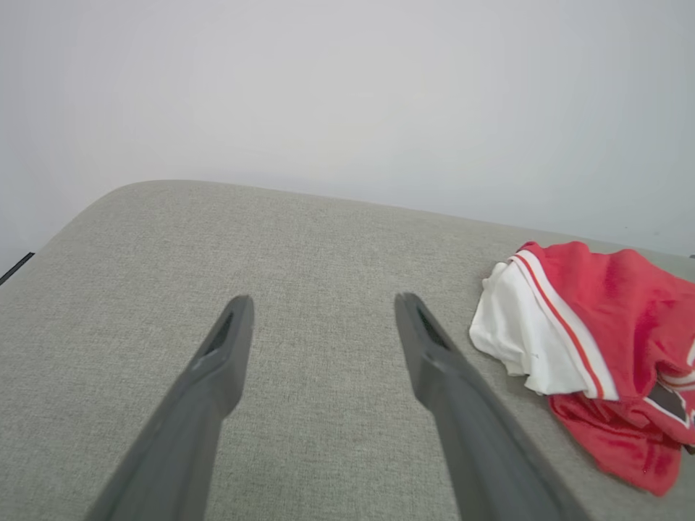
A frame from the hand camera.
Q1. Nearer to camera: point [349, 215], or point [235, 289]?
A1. Point [235, 289].

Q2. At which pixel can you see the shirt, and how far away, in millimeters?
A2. [625, 312], 246 millimetres

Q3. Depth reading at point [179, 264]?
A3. About 324 millimetres.

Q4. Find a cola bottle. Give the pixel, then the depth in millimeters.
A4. I can't see the cola bottle here.

